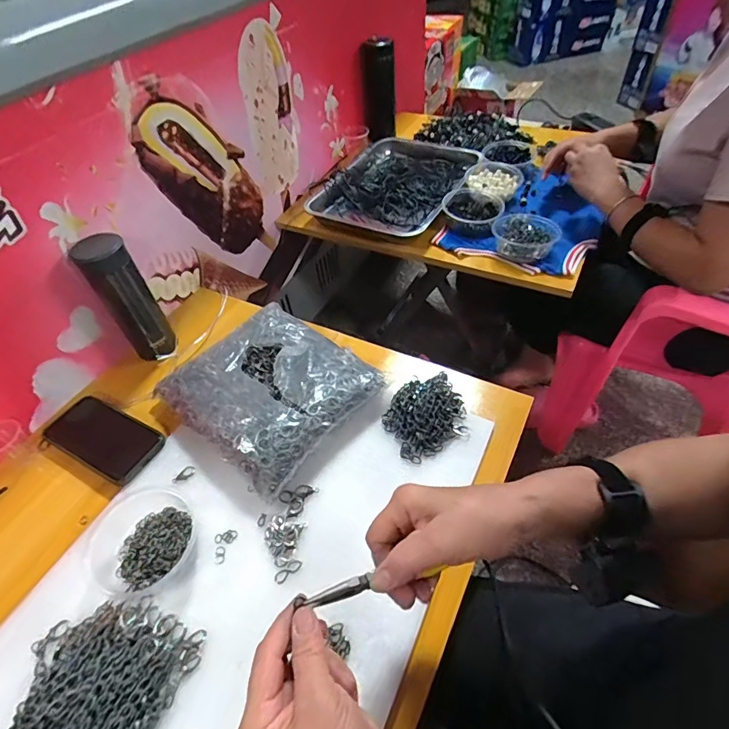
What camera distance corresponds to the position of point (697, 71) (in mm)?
1368

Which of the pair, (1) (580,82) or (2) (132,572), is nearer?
(2) (132,572)

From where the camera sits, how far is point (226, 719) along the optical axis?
388mm

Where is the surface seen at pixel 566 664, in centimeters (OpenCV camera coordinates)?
(19.6, 29.1, 42.3)

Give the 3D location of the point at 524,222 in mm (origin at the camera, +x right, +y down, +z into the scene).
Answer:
(287, -256, 785)

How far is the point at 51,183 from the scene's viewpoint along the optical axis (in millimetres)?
555

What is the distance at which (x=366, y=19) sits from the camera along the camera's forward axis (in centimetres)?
117.5

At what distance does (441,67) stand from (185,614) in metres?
1.456

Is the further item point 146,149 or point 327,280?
point 327,280

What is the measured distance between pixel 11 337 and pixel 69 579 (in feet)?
1.190

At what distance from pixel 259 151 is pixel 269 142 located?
0.033 metres

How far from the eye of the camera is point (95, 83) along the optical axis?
56.3 cm

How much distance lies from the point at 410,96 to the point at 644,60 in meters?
0.813

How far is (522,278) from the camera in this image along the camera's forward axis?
0.752m

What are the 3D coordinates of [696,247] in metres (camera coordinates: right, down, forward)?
(0.447, -0.158, 0.588)

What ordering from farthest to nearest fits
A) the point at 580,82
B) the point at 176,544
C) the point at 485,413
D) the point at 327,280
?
the point at 580,82
the point at 327,280
the point at 485,413
the point at 176,544

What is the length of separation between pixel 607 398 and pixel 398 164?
0.779 metres

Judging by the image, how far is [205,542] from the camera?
0.493 m

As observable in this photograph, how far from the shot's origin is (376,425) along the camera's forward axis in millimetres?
577

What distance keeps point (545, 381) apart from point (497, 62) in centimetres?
141.3

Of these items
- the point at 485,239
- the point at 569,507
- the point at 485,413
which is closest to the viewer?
the point at 569,507

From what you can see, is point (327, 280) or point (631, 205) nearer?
point (631, 205)

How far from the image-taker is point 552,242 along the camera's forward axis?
747 mm
